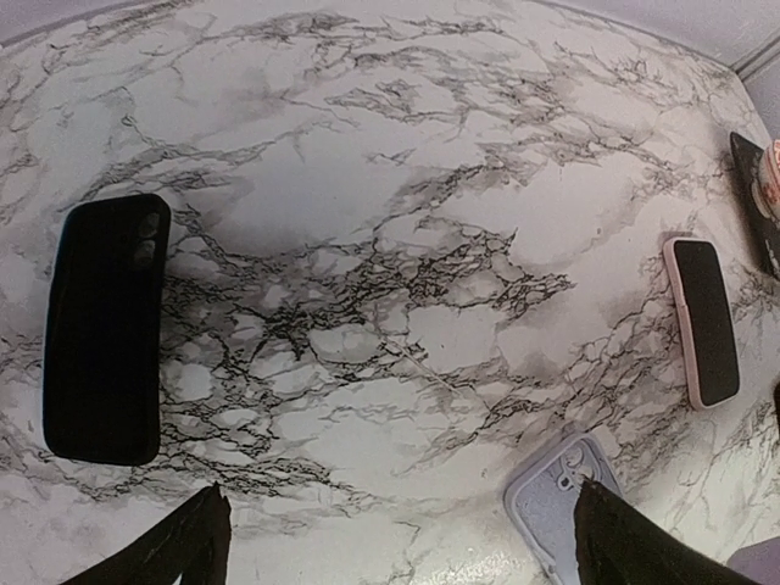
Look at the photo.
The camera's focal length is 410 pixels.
> Do the gripper's fingertips sit more than 0.089 meters away from the black phone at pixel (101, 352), measured in a straight line? Return a boolean.
true
> Which sideways direction is toward the phone case at pixel (540, 499) for the gripper, left or right?
right
> Toward the black phone in the image: is the phone case at pixel (540, 499) moved up or down?
up
